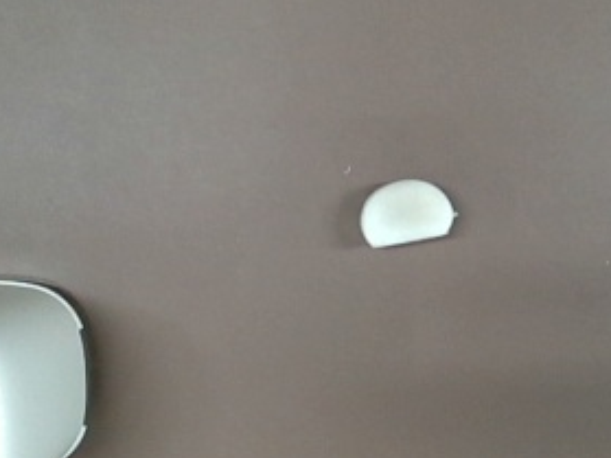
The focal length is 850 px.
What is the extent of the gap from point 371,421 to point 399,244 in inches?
5.12

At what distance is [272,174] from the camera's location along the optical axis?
60.8 cm

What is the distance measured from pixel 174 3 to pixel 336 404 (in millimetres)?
308

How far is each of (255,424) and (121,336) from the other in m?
0.116

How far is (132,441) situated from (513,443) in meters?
0.277

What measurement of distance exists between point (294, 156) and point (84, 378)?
0.215 metres

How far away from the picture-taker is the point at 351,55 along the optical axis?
604mm

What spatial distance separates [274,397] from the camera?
0.613m

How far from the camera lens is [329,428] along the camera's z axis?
0.612m

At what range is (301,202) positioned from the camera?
608 millimetres

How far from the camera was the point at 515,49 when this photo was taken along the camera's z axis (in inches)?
23.67

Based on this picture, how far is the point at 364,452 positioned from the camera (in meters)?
0.612

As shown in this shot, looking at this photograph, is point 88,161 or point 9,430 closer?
point 9,430

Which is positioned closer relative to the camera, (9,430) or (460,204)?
(9,430)

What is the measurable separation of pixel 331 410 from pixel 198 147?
0.695ft

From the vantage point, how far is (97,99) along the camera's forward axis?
0.608 metres

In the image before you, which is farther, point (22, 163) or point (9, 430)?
point (22, 163)

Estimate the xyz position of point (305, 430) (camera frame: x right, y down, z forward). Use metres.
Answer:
(0.000, 0.146, 0.613)

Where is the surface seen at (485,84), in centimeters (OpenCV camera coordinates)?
(12.7, -10.2, 60.2)

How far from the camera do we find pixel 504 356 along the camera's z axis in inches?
23.95

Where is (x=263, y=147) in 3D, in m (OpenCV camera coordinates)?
(-0.030, -0.057, 0.607)
